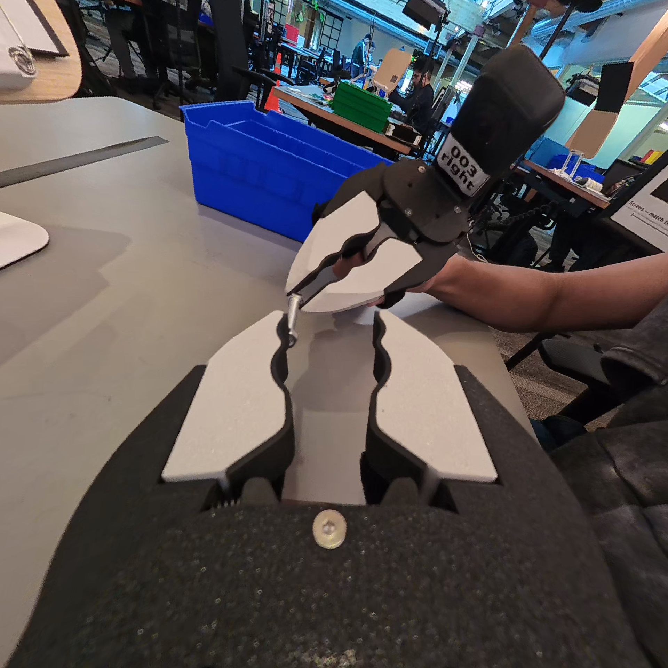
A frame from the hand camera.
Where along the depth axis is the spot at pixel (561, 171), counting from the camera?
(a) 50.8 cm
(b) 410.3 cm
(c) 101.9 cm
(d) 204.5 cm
d

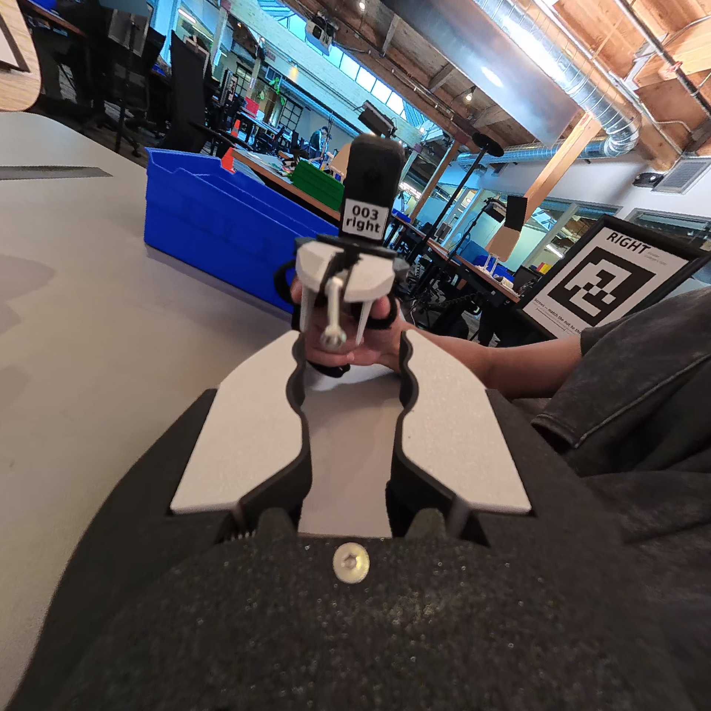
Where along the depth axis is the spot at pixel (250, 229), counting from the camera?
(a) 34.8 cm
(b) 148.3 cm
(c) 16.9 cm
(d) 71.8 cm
a

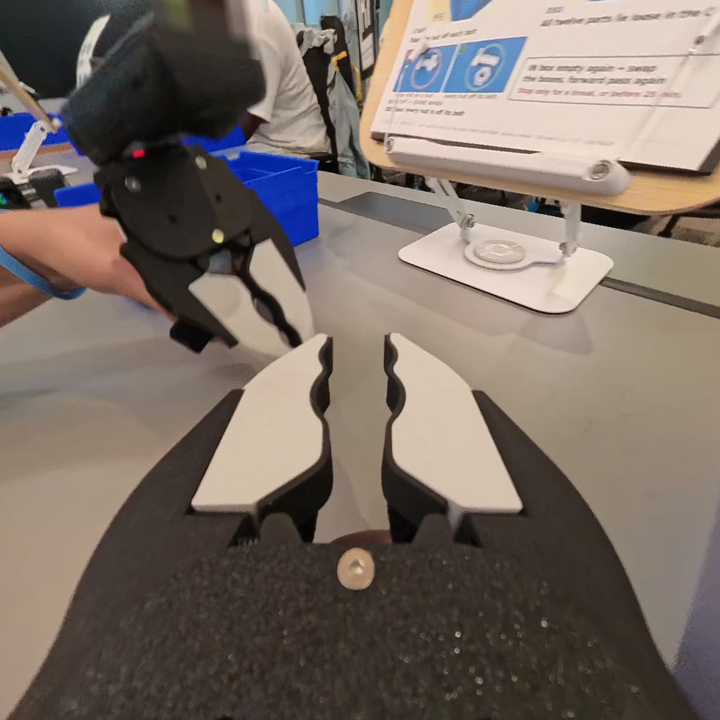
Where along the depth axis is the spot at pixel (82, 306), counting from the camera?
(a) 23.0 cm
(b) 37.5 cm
b

